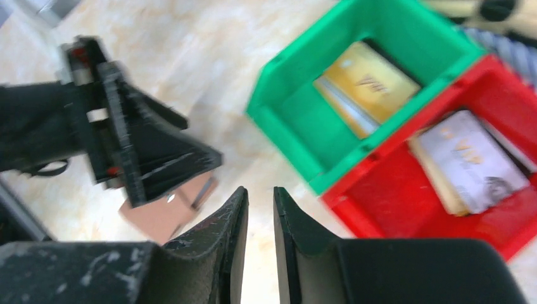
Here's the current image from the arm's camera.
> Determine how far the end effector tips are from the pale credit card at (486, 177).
Around 0.229 metres to the pale credit card at (486, 177).
